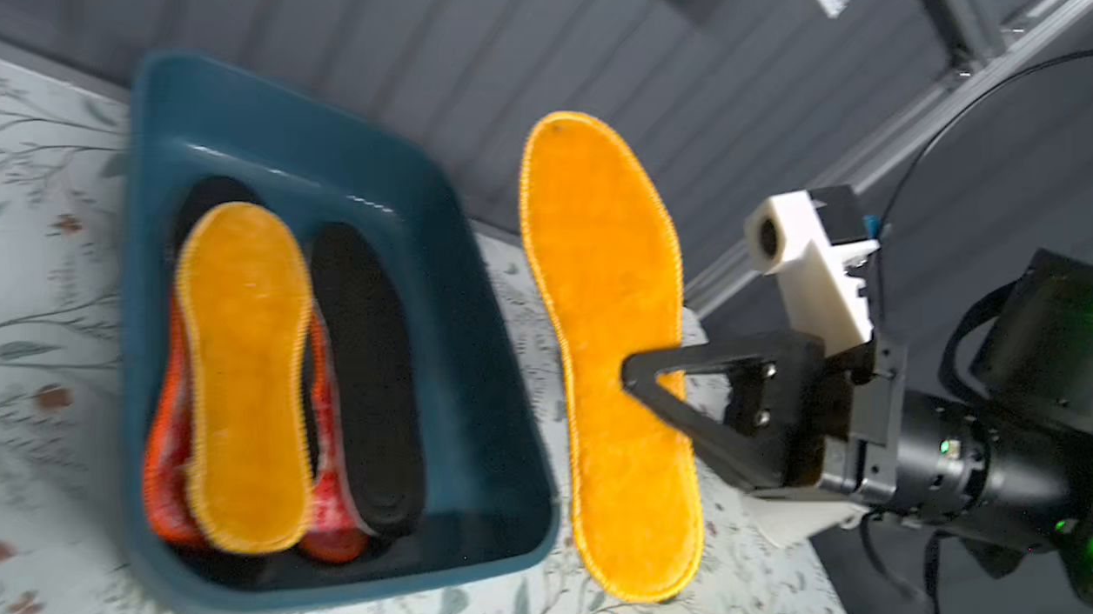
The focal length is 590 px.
If the black insole seen at x=358, y=301 and the orange insole seen at x=602, y=247 were both pushed rightward across the camera's view, which of the black insole seen at x=358, y=301 or the orange insole seen at x=602, y=247 would be in the lead?
=> the orange insole
To move the black insole seen at x=358, y=301 farther from the middle of the picture, which way would it have to go, left or right?
=> left
